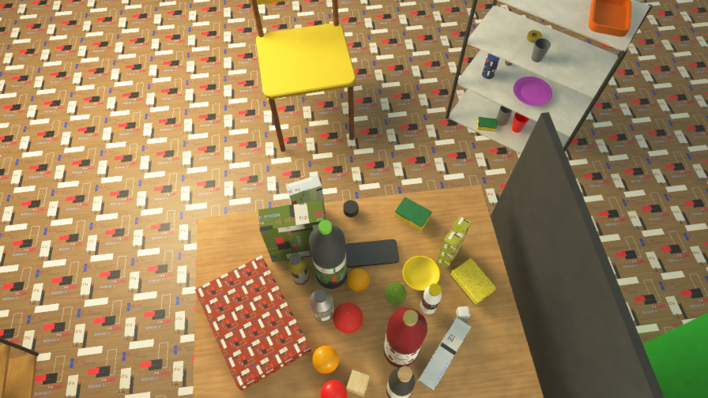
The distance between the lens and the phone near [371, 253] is 1.45 m.
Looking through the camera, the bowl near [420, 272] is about 1.42 m away.
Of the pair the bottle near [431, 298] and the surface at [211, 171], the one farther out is the surface at [211, 171].
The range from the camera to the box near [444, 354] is 1.28 m.
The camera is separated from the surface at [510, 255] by 1.64 m.
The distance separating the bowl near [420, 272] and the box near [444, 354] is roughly 0.24 m.
